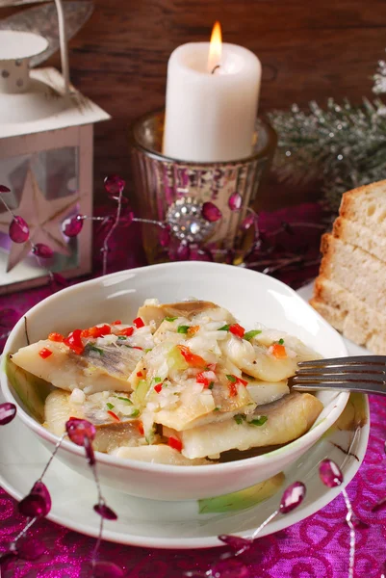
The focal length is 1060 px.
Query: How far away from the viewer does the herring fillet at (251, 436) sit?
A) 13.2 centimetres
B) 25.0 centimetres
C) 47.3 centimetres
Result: C
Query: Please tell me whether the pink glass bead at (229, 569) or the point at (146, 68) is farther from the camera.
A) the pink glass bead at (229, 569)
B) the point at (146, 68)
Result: B
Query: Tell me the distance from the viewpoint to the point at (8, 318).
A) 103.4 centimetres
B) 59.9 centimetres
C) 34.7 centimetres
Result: B
